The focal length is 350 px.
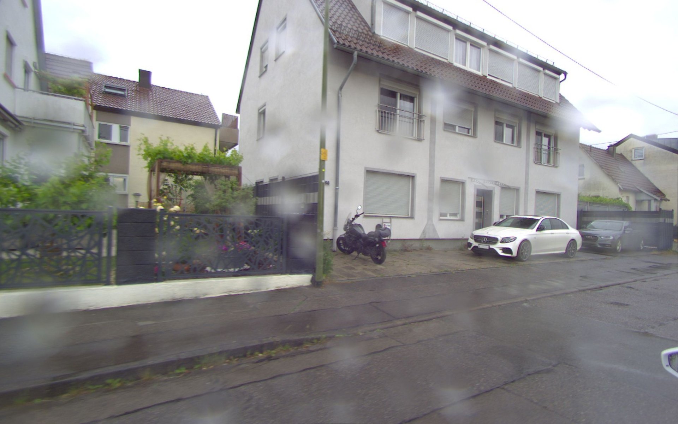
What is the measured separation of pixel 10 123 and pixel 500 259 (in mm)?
14781

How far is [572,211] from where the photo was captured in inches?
744

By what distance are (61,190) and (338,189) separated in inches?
279

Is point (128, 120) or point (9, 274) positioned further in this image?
point (128, 120)

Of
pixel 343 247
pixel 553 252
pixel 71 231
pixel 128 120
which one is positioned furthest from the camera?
pixel 128 120

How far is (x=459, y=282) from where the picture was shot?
7.38 m

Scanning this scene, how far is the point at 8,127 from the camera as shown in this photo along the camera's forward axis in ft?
33.4

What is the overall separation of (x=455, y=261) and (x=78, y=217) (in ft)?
28.3

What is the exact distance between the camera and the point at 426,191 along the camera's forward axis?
1318 centimetres

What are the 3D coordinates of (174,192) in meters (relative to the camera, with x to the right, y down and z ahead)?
(-10.10, -1.29, 21.07)

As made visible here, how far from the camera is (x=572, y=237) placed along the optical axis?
12894 millimetres

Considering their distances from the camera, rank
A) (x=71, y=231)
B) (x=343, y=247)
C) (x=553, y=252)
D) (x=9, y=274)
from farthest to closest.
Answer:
(x=553, y=252), (x=343, y=247), (x=9, y=274), (x=71, y=231)

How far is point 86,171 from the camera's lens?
21.5ft

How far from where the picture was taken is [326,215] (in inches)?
431

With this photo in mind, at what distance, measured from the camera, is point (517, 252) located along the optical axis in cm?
1118

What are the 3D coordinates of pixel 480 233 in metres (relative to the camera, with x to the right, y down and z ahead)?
(4.67, 0.59, 11.67)

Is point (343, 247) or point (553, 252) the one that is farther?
point (553, 252)

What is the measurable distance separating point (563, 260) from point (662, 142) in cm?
3004

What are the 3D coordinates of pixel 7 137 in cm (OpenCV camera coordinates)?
(-973, -215, 1012)

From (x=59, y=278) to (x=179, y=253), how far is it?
6.67 ft

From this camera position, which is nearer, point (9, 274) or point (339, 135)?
point (9, 274)

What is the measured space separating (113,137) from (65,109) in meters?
9.60

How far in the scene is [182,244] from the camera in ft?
22.1
